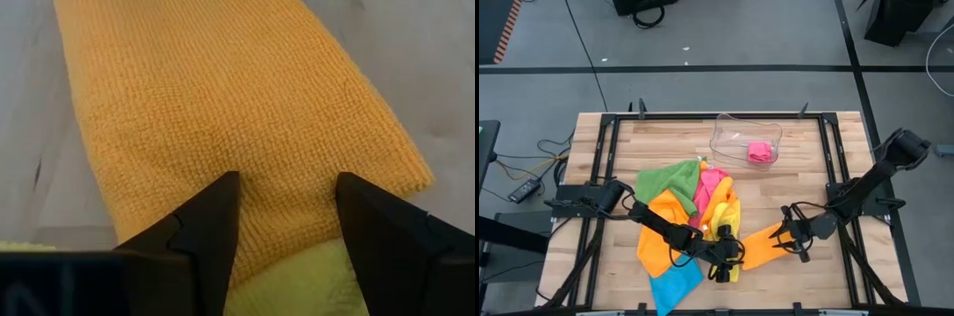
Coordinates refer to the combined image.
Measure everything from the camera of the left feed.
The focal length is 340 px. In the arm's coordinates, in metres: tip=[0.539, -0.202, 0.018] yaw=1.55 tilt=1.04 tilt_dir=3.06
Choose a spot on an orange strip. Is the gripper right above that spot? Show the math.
Orange strip: at (282, 167)
Spot straight below the gripper: (294, 191)
Offset right in the picture ~ -0.004 m
Offset up in the picture ~ 0.008 m
Picture right, in the arm's axes = (cos(yaw), sin(yaw)) = (cos(1.55), sin(1.55)) = (0.021, 1.000)
Picture up, in the arm's axes = (-sin(yaw), cos(yaw)) = (-1.000, 0.021)
Move = offset right * picture right + offset up * picture up = -0.004 * (0.021, 1.000) + 0.008 * (-1.000, 0.021) = (-0.008, -0.004) m
Target = tip + move = (0.539, -0.202) + (-0.008, -0.004) = (0.531, -0.206) m
Length of the move = sqrt((-0.008)**2 + (-0.004)**2) = 0.009 m
Lined up (within 0.02 m)? 0.009 < 0.02, so yes
